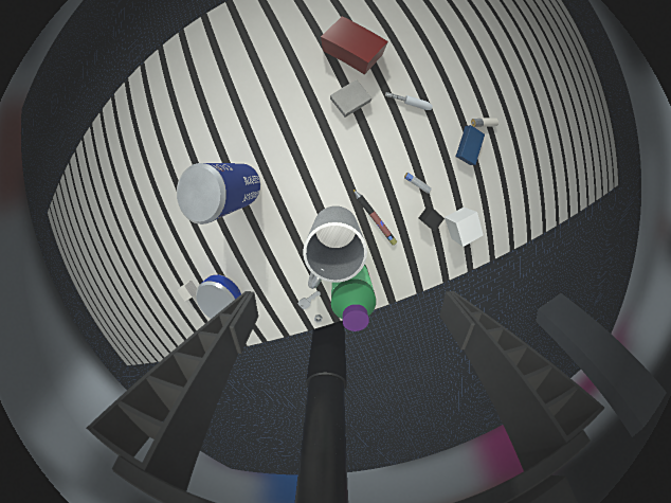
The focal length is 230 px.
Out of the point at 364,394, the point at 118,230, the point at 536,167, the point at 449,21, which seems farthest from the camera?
the point at 364,394

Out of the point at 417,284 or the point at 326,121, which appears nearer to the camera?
the point at 326,121

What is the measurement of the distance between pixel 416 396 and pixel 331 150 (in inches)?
92.32

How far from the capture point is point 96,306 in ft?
1.383

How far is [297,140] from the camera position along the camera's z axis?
0.295 meters

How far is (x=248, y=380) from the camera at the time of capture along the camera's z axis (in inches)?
69.29

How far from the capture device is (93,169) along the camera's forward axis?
0.940 feet

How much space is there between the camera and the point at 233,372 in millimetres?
1727

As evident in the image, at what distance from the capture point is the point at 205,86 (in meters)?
0.256

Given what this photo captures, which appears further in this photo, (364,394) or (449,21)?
(364,394)

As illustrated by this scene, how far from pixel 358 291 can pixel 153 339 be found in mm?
573

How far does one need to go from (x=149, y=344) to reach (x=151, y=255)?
0.308 meters

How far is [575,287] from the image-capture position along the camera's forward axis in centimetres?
144.5

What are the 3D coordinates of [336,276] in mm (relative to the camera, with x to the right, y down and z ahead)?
(1, 28, 254)

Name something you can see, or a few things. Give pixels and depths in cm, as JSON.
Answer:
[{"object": "key", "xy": [307, 301], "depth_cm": 37.9}, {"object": "pen", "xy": [376, 217], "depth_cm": 32.3}, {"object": "block", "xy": [431, 218], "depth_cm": 30.8}, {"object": "mug", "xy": [334, 247], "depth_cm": 34.5}, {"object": "can", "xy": [216, 190], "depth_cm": 20.0}, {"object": "bottle", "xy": [354, 300], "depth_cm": 26.2}]

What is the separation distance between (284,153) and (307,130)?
0.046m

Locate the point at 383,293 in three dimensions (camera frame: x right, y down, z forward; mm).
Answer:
(82, 72, 378)

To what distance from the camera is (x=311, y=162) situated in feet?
1.004
